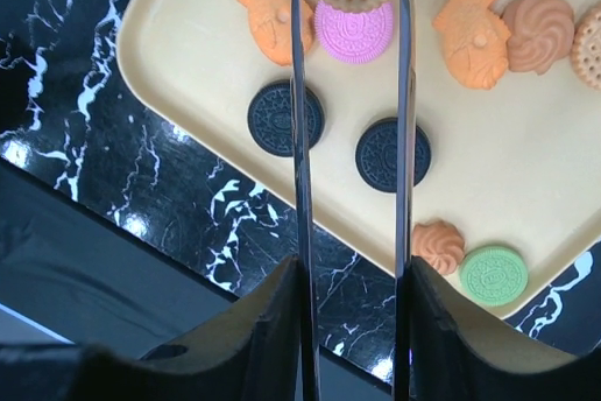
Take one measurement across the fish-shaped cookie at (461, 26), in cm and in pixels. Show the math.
True size ≈ 4.1 cm
Edge pixels: (432, 24), (510, 32)
Apparent size = √((510 - 432)² + (32 - 24)²) = 78 px
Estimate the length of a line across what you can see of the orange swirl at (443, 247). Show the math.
True size ≈ 3.8 cm
Edge pixels: (415, 226), (461, 260)
Apparent size = √((461 - 415)² + (260 - 226)²) = 57 px
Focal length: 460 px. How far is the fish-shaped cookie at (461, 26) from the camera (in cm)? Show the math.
Distance from the camera = focal length · true size / apparent size = 460 · 4.1 / 78 = 24.2 cm
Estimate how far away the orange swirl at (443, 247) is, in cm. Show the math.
Distance from the camera = focal length · true size / apparent size = 460 · 3.8 / 57 = 30.7 cm
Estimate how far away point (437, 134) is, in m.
0.28
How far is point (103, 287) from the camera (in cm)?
35.2
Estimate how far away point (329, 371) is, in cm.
36.7
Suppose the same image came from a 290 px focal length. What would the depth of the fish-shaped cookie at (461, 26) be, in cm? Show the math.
Distance from the camera = focal length · true size / apparent size = 290 · 4.1 / 78 = 15.2 cm
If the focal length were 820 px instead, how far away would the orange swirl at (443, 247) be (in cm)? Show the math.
Distance from the camera = focal length · true size / apparent size = 820 · 3.8 / 57 = 54.7 cm
